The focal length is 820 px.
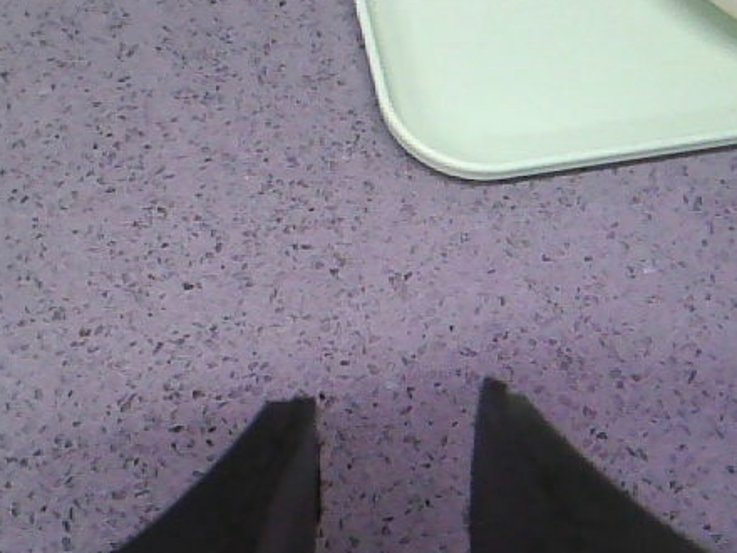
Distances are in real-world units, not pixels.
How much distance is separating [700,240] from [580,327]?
53 millimetres

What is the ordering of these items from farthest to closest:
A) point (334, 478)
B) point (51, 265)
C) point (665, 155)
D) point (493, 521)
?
1. point (665, 155)
2. point (51, 265)
3. point (334, 478)
4. point (493, 521)

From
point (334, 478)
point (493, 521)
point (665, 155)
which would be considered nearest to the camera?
point (493, 521)

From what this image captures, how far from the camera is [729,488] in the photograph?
232 mm

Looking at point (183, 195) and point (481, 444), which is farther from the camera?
point (183, 195)

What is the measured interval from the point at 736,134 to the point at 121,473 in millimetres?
218

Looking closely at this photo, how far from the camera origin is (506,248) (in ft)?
0.855

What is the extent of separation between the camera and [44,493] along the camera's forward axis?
224 mm

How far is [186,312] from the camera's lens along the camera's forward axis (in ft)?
0.812

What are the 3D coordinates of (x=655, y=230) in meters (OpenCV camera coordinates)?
(0.094, -0.015, 0.265)

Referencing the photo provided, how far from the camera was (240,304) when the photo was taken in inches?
9.81

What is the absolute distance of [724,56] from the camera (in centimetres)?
29.5

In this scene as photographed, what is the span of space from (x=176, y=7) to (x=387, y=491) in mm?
184

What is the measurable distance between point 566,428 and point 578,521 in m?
0.162

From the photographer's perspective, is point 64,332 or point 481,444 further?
point 64,332

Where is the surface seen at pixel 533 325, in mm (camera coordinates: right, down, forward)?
(51, 15, 250)

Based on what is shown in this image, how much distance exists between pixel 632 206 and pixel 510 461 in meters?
0.189

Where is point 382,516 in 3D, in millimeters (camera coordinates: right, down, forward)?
(4, 65, 225)

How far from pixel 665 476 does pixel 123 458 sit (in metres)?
0.151

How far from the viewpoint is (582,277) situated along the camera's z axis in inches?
10.13

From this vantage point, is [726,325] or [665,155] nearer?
[726,325]

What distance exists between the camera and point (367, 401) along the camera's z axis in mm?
238

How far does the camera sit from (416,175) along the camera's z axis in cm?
27.0
